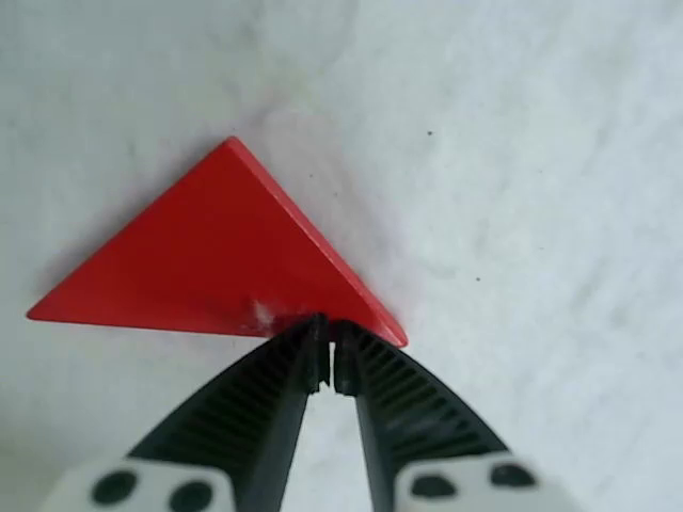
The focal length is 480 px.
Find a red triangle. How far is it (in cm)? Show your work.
Position in the image: (215, 257)
Opposite edges: (216, 333), (230, 138)
Size in pixels = √((230 − 216)² + (333 − 138)²) = 196 px
Real size ≈ 4.8 cm
Distance = focal length × real size / size in pixels = 480 × 4.8 / 196 = 11.8 cm
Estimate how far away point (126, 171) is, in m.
0.116
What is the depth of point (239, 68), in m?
0.110
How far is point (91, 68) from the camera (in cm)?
10.8
